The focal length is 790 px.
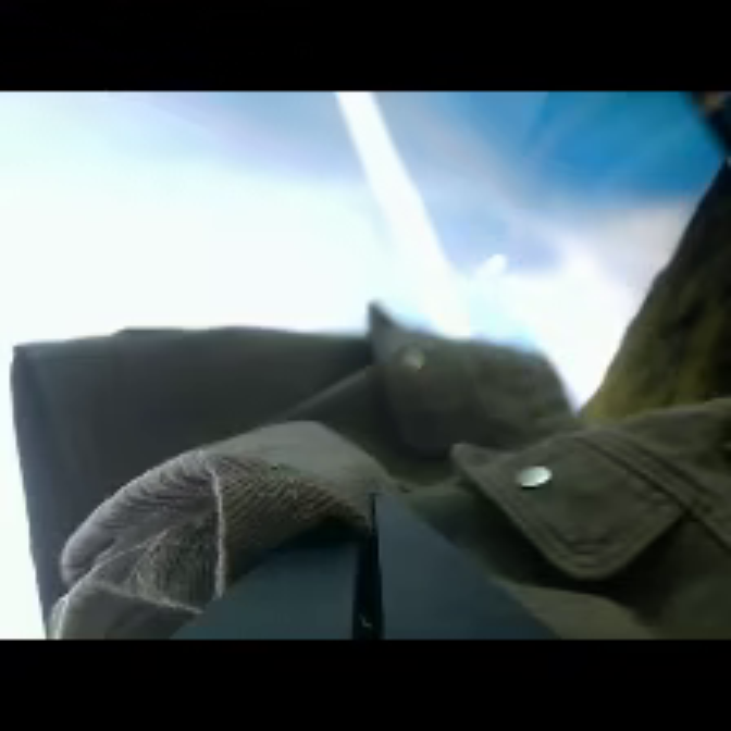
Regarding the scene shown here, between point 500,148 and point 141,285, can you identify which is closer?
point 141,285

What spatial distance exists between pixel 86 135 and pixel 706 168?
0.679 meters

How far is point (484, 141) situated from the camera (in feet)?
2.404

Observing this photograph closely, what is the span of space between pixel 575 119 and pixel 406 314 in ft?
1.213

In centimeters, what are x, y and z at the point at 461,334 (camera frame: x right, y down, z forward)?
(9.3, -3.4, 60.8)

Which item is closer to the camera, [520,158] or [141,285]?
[141,285]

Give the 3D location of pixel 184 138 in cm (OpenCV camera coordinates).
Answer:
(-11.7, -17.8, 58.3)

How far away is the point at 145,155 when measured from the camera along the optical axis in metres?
0.561

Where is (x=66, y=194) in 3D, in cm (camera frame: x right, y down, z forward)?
(-18.2, -12.2, 51.7)

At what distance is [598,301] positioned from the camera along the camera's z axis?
2.275 ft

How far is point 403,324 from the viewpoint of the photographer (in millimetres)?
588

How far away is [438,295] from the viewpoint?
0.615 m

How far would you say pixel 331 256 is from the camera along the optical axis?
58.8cm

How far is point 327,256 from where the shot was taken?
0.587m

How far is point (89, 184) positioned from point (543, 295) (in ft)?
1.225

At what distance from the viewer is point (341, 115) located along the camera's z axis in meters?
0.667

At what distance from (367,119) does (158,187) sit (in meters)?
0.218

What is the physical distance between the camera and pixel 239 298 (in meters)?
0.536

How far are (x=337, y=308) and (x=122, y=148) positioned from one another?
0.190 meters

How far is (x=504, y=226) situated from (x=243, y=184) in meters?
0.240

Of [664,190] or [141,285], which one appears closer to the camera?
[141,285]
